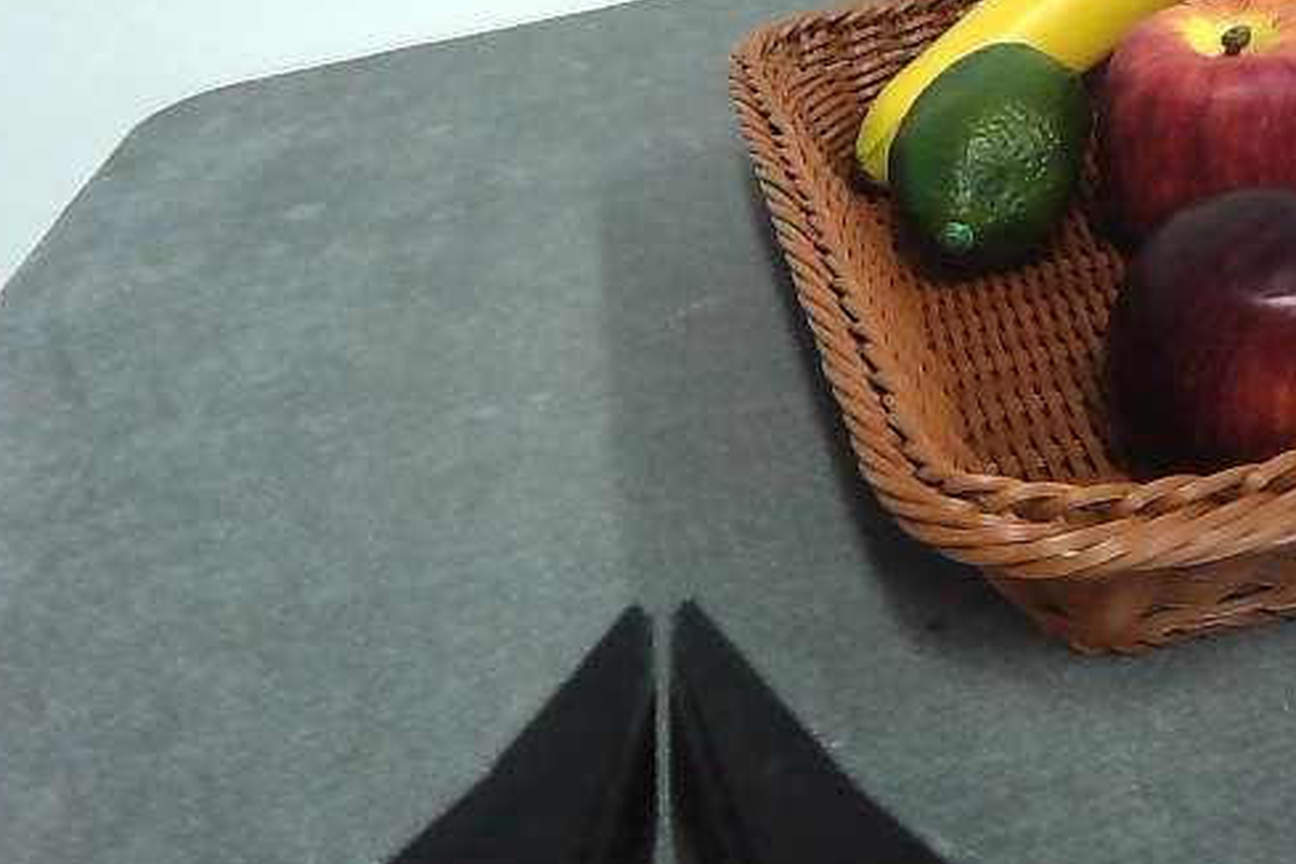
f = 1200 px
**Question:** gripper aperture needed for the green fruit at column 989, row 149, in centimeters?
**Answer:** I'd put it at 5.3 cm.

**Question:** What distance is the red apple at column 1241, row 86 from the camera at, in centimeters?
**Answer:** The camera is 30.7 cm from the red apple at column 1241, row 86.

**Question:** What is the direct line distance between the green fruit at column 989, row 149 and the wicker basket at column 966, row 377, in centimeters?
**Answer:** It's about 6.6 cm.

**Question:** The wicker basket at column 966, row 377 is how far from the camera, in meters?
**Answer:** I'd estimate 0.330 m.

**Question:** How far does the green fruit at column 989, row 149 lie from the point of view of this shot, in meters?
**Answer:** The camera is 0.341 m from the green fruit at column 989, row 149.

